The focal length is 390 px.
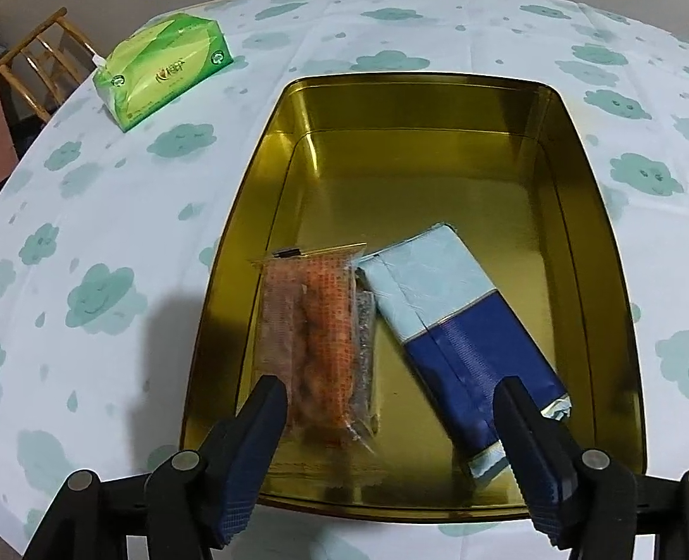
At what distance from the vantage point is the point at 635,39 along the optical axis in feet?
1.066

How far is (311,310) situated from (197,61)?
31.7 cm

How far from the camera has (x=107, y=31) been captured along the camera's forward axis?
1137mm

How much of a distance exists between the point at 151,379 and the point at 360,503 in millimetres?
132

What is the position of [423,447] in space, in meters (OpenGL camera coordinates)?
(0.035, -0.076, -0.164)

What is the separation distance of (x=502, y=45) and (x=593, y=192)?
25.1 cm

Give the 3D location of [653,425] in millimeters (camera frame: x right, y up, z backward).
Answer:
(156, -76, -143)

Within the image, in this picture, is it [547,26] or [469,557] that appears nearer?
[469,557]

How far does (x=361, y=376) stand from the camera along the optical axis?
154 mm

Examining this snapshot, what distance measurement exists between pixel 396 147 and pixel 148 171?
0.662 feet

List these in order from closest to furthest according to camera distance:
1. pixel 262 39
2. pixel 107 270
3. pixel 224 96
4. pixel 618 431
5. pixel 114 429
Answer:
1. pixel 618 431
2. pixel 114 429
3. pixel 107 270
4. pixel 224 96
5. pixel 262 39

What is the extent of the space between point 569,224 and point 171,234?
253mm

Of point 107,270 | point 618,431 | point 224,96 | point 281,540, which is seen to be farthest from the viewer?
point 224,96

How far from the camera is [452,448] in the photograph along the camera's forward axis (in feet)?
0.527

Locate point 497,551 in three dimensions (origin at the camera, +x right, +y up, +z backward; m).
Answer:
(0.064, -0.122, -0.133)

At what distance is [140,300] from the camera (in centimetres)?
22.7

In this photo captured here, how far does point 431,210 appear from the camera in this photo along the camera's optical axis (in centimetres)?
22.7

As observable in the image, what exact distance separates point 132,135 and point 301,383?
1.055 feet

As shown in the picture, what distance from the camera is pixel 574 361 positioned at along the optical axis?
0.168 m

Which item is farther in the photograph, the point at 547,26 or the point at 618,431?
the point at 547,26

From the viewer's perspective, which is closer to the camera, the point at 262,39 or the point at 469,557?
the point at 469,557

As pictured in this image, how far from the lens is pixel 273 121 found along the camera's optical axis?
8.35 inches

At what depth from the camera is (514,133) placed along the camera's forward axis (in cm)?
24.1
